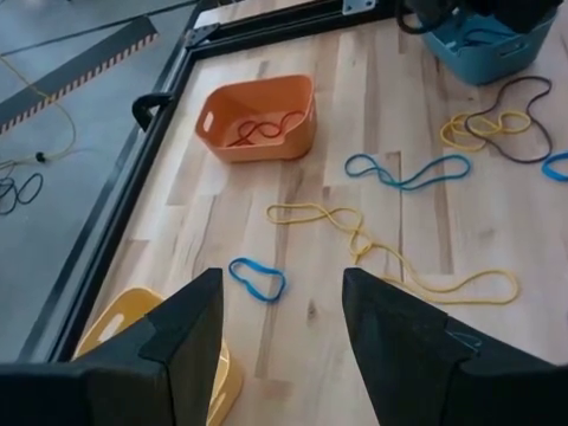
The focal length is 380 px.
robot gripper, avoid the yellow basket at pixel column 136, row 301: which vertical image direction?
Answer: up
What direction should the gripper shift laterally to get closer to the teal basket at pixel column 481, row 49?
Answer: right
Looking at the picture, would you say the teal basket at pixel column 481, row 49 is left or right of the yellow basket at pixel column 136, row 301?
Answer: right
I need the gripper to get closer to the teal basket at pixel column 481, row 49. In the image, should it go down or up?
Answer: up
